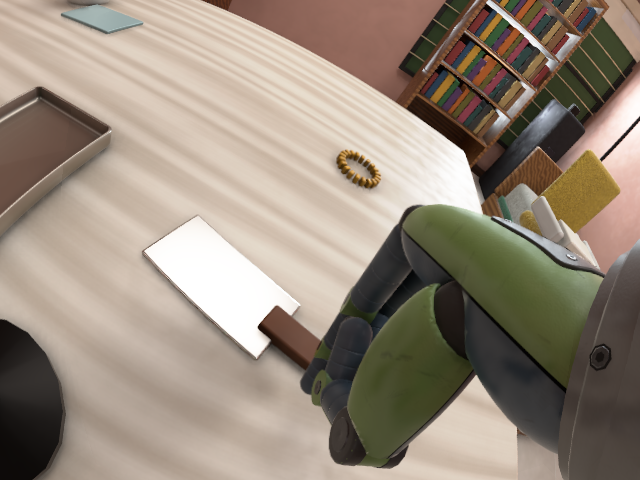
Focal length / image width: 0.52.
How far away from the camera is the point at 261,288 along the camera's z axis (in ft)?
0.784

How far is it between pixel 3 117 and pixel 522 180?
9.982 ft

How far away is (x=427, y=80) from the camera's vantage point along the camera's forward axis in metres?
2.431

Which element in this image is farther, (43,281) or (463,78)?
(463,78)

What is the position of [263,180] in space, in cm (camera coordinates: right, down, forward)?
(-5.6, -5.9, 32.1)

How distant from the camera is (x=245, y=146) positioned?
0.342 metres

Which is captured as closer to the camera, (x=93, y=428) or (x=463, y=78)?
(x=93, y=428)

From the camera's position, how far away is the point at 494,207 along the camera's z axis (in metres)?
2.500

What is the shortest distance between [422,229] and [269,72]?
496 millimetres

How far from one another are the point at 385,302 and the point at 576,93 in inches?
147.80

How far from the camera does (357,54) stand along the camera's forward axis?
2.913 meters

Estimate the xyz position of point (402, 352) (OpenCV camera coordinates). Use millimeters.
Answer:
(21, 28, 78)

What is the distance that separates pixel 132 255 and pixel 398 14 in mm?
3284

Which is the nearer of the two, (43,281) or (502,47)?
(43,281)

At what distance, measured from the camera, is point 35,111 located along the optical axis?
0.724 ft

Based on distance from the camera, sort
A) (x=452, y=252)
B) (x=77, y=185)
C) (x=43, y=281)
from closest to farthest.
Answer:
(x=452, y=252)
(x=43, y=281)
(x=77, y=185)

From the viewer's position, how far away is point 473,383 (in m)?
0.285

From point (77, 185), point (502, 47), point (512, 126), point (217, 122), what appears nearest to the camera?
point (77, 185)

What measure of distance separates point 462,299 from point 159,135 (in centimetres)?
31.2

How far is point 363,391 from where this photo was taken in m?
0.087

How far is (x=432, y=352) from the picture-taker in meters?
0.074

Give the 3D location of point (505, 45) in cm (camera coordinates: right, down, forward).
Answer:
(145.2, -152.3, 200.3)

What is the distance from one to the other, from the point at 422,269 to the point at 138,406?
0.167m
